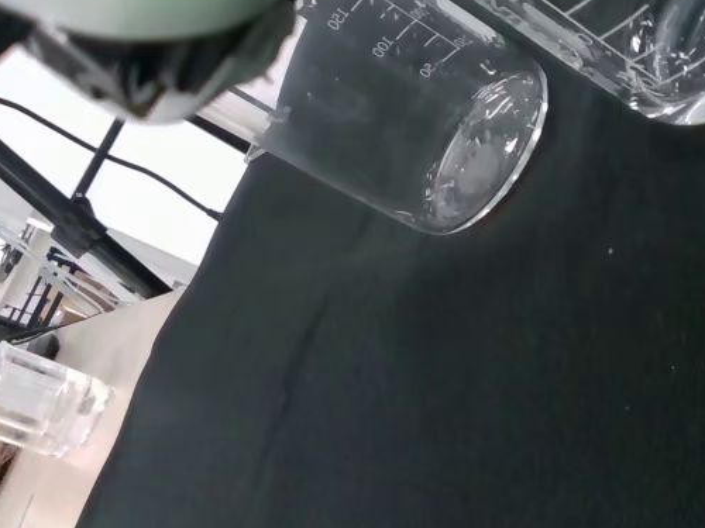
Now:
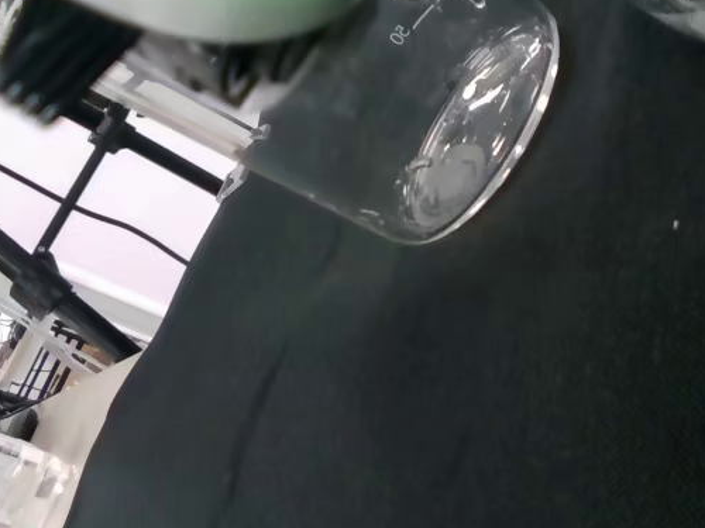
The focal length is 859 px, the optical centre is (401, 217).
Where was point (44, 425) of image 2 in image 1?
[67, 349]
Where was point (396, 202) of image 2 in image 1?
[421, 202]
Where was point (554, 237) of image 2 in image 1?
[537, 246]
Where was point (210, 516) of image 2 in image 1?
[269, 427]
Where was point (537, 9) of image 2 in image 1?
[534, 67]
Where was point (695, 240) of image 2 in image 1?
[623, 262]
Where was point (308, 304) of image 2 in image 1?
[345, 269]
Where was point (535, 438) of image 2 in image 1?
[519, 379]
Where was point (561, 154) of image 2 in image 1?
[545, 185]
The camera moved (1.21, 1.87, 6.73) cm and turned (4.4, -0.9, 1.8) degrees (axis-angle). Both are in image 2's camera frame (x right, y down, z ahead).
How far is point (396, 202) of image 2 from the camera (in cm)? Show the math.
Match in image 1: (421, 202)
Lens distortion: small
Without the rotation = (421, 202) rotated by (-4.4, 0.9, -1.8) degrees = (435, 267)
Disparity in y = 267 - 202 = 65 px
Pixels from centre = 267 - 217 = 50 px
Depth = (focal length * move down - pixels from centre * move ahead) / disparity = (859 * 1.87 - 50 * 6.73) / 65 = (1606.33 - 336.5) / 65 = 1269.83 / 65 = 19.5 cm
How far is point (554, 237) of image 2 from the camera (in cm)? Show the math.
Match in image 1: (537, 246)
Lens distortion: small
Without the rotation = (537, 246) rotated by (-4.4, 0.9, -1.8) degrees = (554, 308)
Disparity in y = 308 - 237 = 71 px
Pixels from centre = 308 - 217 = 91 px
Depth = (focal length * move down - pixels from centre * move ahead) / disparity = (859 * 1.87 - 91 * 6.73) / 71 = (1606.33 - 612.43) / 71 = 993.9 / 71 = 14.0 cm
